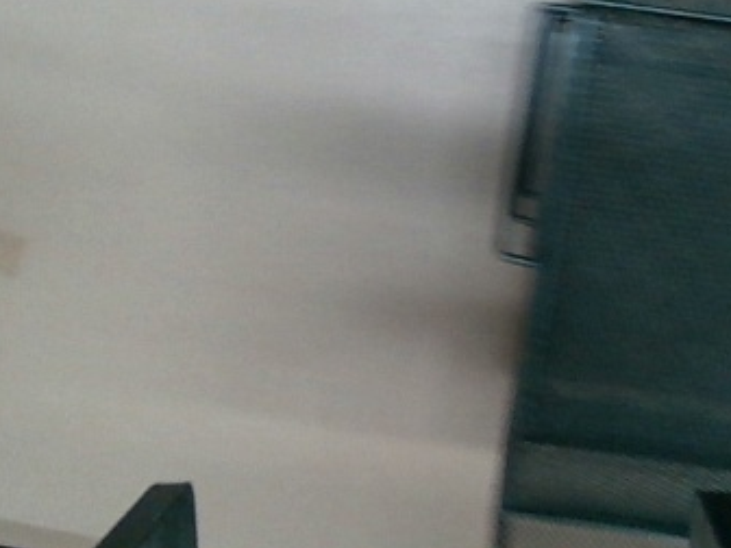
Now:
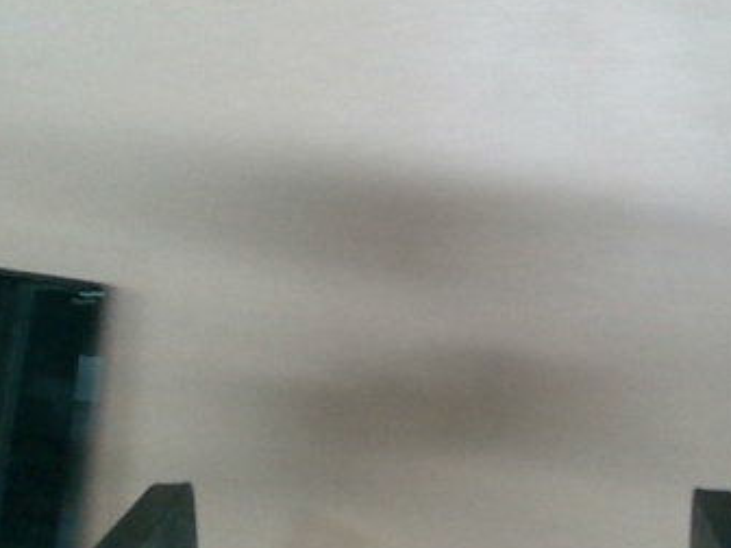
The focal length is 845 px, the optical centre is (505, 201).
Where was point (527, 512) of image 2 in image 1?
[121, 216]
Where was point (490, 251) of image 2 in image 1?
[72, 31]
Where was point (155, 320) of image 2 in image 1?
out of view
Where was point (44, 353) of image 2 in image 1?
out of view
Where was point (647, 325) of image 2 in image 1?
[185, 80]
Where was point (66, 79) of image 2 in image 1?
out of view
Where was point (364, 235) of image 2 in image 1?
out of view
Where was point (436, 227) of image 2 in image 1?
[34, 16]
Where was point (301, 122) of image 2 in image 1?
out of view
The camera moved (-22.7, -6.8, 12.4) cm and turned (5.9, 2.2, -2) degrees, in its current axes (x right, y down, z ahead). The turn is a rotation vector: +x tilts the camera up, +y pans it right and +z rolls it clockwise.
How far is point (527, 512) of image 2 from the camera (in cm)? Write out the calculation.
Same point in image 1: (121, 216)
Lens distortion: small
With the camera's turn undone = (121, 216) rotated by (-5.9, -2.2, 2) degrees = (77, 290)
Shift in x = 77 - 527 = -450 px
Pixels from centre = 77 - 505 = -428 px
Depth = (focal length * move right - pixels from centre * move ahead) / shift = (845 * (-22.7) - (-428) * 12.4) / (-450) = (-19181.5 - (-5307.2)) / (-450) = -13874.3 / (-450) = 30.8 cm
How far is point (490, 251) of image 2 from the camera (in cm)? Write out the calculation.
Same point in image 1: (72, 31)
Lens distortion: small
With the camera's turn undone = (72, 31) rotated by (-5.9, -2.2, 2) degrees = (42, 102)
Shift in x = 42 - 490 = -448 px
Pixels from centre = 42 - 505 = -463 px
Depth = (focal length * move right - pixels from centre * move ahead) / shift = (845 * (-22.7) - (-463) * 12.4) / (-448) = (-19181.5 - (-5741.2)) / (-448) = -13440.3 / (-448) = 30.0 cm
